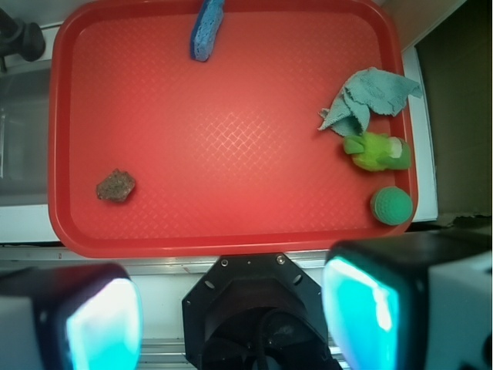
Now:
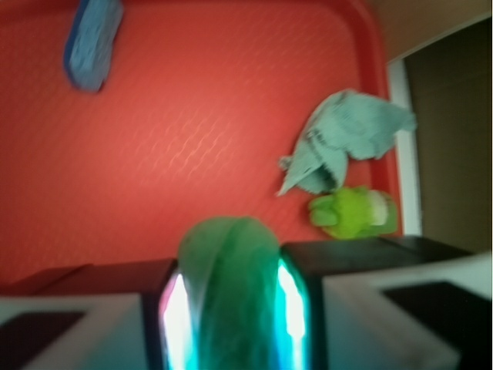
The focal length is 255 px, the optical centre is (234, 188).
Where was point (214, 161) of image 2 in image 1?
[275, 110]
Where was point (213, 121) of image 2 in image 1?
[276, 84]
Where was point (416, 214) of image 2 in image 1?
[431, 169]
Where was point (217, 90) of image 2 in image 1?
[280, 65]
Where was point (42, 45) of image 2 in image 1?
[173, 32]
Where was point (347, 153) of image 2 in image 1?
[369, 107]
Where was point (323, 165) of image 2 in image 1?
[352, 112]
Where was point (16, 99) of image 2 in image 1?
[154, 62]
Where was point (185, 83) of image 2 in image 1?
[259, 60]
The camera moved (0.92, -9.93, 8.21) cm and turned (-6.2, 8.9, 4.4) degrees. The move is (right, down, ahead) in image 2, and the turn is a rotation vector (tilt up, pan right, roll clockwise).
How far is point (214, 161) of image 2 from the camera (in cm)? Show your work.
Match in image 1: (275, 110)
Lens distortion: small
With the camera's turn undone = (275, 110) rotated by (6.2, -8.9, -4.4) degrees = (229, 78)
Disparity in y = 78 − 161 = -83 px
Pixels from centre = 78 − 188 = -110 px
Depth = (focal length × move down − pixels from centre × move ahead) / disparity = (255 × (-9.93) − (-110) × 8.21) / (-83) = (-2532.15 − (-903.1)) / (-83) = -1629.05 / (-83) = 19.6 cm
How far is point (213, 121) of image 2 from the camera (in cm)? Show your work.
Match in image 1: (276, 84)
Lens distortion: small
With the camera's turn undone = (276, 84) rotated by (6.2, -8.9, -4.4) degrees = (228, 50)
Disparity in y = 50 − 121 = -71 px
Pixels from centre = 50 − 188 = -138 px
Depth = (focal length × move down − pixels from centre × move ahead) / disparity = (255 × (-9.93) − (-138) × 8.21) / (-71) = (-2532.15 − (-1132.98)) / (-71) = -1399.17 / (-71) = 19.7 cm
